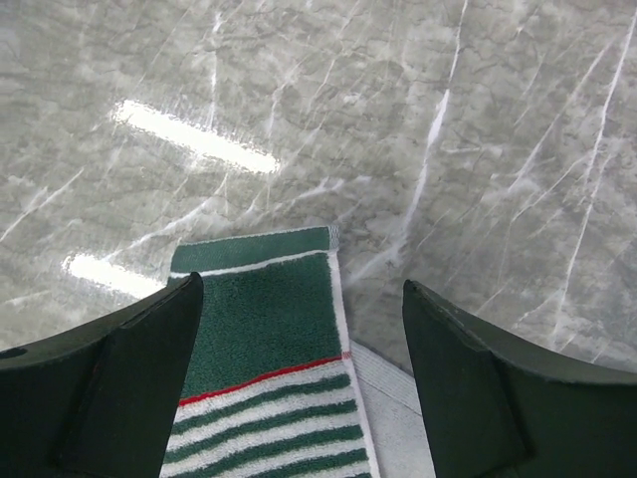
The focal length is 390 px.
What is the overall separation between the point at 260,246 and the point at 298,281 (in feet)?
0.093

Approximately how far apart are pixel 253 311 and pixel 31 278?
4.94 inches

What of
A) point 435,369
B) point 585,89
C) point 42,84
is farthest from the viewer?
point 585,89

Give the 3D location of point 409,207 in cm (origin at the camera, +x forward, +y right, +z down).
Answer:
(22.6, 5.4, -2.0)

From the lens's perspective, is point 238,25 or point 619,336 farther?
point 619,336

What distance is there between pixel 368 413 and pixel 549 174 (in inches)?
7.19

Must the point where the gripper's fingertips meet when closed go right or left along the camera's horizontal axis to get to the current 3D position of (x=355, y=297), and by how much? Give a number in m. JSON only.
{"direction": "right", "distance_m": 0.029}

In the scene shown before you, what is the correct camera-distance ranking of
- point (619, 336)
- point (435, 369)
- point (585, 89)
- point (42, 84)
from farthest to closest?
point (619, 336)
point (585, 89)
point (42, 84)
point (435, 369)

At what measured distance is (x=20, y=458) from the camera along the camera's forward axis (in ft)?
0.210

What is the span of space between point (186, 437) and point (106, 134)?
17.2 cm

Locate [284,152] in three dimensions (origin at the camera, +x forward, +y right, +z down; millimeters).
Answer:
(216, -18, -49)

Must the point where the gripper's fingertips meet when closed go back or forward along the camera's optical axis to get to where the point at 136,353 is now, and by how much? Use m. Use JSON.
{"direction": "back", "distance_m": 0.052}

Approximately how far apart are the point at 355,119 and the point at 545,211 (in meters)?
0.128

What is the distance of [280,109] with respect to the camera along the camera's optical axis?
213mm

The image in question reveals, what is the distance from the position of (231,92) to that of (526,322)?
0.732 ft

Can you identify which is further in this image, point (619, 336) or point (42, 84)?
point (619, 336)

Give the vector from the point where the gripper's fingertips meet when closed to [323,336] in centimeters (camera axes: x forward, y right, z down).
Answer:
(7.4, 1.0, 3.6)

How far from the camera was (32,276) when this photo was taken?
215 millimetres

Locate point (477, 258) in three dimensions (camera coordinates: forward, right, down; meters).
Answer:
(0.234, 0.097, 0.010)

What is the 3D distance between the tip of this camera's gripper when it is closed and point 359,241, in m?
0.085

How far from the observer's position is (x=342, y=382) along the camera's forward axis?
233 millimetres

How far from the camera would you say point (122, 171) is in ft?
0.691

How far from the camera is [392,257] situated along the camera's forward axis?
0.230 metres

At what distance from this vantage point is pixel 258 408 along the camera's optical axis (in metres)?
0.225

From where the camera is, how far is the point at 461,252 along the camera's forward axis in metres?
0.233

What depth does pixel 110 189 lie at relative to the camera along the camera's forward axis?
0.212 metres
